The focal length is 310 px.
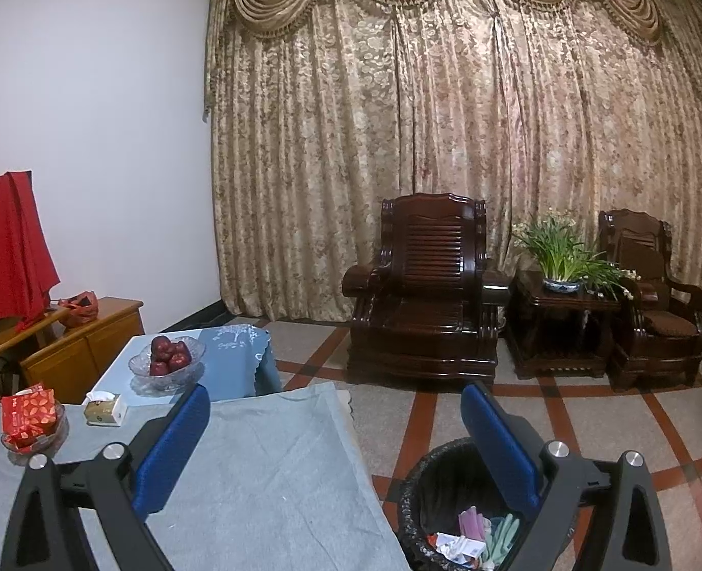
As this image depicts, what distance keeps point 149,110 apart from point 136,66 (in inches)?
16.64

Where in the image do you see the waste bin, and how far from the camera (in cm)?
[417, 524], 38.9 cm

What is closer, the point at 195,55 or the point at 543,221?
the point at 543,221

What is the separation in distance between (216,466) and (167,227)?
2.15 meters

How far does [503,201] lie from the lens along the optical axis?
6.331ft

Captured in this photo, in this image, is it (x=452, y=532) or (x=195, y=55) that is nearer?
(x=452, y=532)

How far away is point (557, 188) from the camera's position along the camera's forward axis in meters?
1.75

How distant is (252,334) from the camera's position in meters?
1.29

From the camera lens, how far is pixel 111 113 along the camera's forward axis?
1.43 meters

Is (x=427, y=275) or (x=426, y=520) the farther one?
(x=427, y=275)

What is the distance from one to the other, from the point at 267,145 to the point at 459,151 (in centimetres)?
150.8

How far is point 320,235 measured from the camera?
8.051 feet

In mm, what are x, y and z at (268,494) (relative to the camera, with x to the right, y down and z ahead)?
(-150, 393, 480)

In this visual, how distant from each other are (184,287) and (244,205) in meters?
0.87

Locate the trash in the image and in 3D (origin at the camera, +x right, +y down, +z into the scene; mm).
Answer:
(466,544), at (259, 552, 469)

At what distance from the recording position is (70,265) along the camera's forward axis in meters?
1.31

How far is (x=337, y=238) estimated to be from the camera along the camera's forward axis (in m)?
2.43

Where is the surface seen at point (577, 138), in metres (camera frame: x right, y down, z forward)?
(1.610, -1.042, 1.601)

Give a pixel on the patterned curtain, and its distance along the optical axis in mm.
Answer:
(437,126), 1929 mm

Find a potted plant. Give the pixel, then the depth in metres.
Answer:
(560, 253), 1.482 metres

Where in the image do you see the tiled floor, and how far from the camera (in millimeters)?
(590, 422), 1100 millimeters

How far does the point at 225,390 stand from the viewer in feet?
2.73
